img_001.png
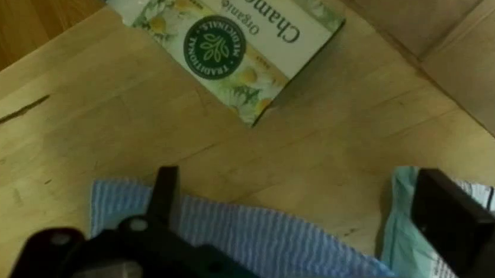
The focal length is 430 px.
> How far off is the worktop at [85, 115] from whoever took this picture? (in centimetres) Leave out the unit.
35.4
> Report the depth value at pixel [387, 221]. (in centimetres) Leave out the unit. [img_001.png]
29.8
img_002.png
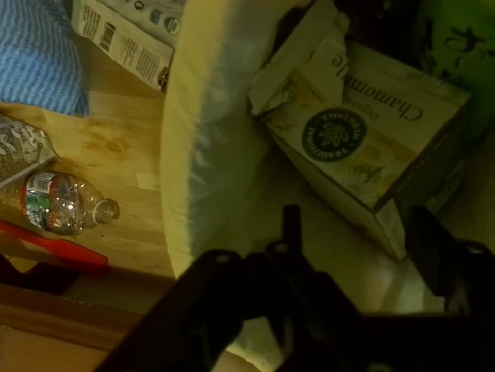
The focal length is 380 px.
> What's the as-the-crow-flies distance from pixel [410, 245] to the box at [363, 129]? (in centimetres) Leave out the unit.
5.5
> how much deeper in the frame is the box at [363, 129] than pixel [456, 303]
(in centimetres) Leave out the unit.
6.2
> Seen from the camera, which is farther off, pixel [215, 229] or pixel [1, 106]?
pixel [1, 106]
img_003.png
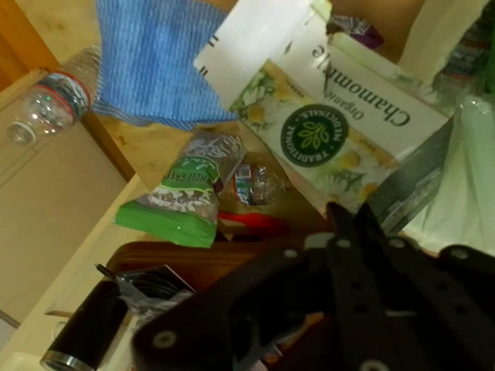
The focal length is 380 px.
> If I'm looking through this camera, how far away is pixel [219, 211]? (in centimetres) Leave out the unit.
77.6
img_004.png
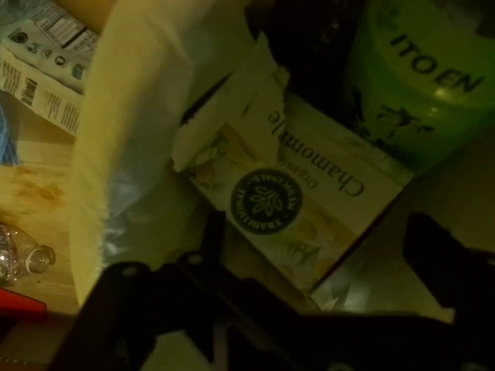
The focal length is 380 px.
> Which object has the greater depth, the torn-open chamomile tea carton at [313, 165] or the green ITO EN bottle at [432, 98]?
torn-open chamomile tea carton
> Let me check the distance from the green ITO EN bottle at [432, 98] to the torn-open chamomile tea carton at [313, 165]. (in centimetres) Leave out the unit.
6.1
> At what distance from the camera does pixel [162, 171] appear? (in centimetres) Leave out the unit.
12.9
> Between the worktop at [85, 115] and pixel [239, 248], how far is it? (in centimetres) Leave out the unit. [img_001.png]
16.7
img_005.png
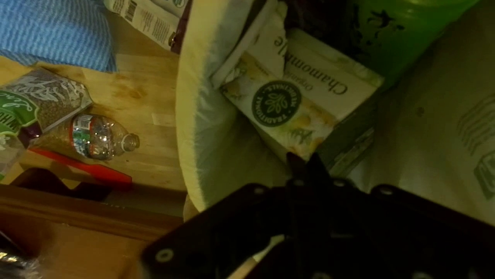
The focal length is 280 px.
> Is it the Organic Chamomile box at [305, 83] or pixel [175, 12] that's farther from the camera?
pixel [175, 12]
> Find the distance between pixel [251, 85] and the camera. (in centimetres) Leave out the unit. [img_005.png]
16.7
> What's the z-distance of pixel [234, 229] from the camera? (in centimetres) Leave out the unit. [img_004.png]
17.5
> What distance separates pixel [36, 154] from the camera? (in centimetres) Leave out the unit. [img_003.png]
186.2
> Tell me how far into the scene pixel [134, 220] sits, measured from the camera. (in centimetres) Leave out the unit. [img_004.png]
13.9
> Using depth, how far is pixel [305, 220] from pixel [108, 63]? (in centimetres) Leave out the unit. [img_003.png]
42.2
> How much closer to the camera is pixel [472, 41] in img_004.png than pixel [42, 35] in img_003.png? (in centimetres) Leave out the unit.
50.2
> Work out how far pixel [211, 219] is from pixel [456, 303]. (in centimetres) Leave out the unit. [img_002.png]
11.0
